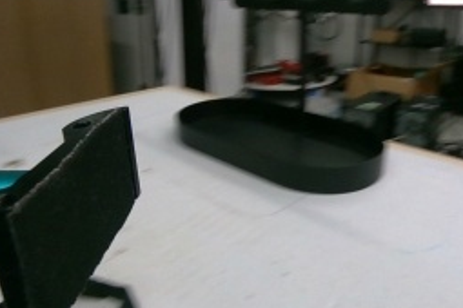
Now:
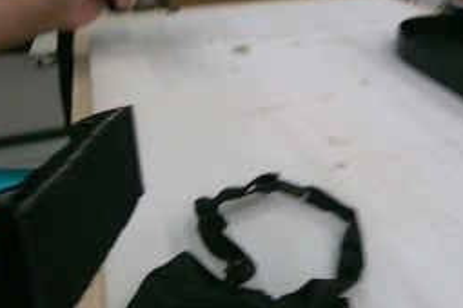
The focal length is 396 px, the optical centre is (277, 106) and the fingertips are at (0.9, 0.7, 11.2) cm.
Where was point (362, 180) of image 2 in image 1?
[141, 259]
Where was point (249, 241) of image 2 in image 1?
out of view
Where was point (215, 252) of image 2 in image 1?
out of view
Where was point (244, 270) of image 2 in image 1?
out of view
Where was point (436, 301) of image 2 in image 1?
out of view
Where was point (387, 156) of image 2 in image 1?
[166, 231]
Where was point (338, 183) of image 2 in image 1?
[117, 268]
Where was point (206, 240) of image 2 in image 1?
out of view
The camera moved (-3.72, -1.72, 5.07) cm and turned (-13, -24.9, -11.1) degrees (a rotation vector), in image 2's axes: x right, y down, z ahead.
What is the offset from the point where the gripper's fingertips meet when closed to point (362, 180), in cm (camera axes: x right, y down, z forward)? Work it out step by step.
Match in image 1: (141, 259)
Lens distortion: small
Corrected for the turn = (141, 259) rotated by (13, 24.9, 11.1) degrees = (305, 146)
Disparity in x = 305 - 362 = -57 px
Pixels from centre = 305 - 277 = 28 px
Depth = (focal length * move right - pixels from centre * move ahead) / disparity = (396 * (-3.72) - 28 * 5.07) / (-57) = (-1473.12 - 141.96) / (-57) = -1615.08 / (-57) = 28.3 cm
Right of the camera = (x - centre x) * depth / focal length = (362 - 277) * 28.3 / 396 = 6.1 cm
Down from the camera = (y - centre y) * depth / focal length = (180 - 106) * 28.3 / 396 = 5.3 cm
Offset = (right, down, depth) - fingertips = (6.1, 5.3, 28.3) - (0.9, 0.7, 11.2) = (5.2, 4.6, 17.1) cm
Would closing now pinch that exact spot? no
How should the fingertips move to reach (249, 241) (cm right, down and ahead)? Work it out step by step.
Match in image 1: out of view, so can't triangulate
Estimated depth: about 22.5 cm
Right of the camera = (x - centre x) * depth / focal length = (249 - 277) * 22.5 / 396 = -1.6 cm
Down from the camera = (y - centre y) * depth / focal length = (241 - 106) * 22.5 / 396 = 7.7 cm
Offset = (right, down, depth) - fingertips = (-1.6, 7.7, 22.5) - (0.9, 0.7, 11.2) = (-2.5, 7.0, 11.3) cm
Would closing now pinch that exact spot? no
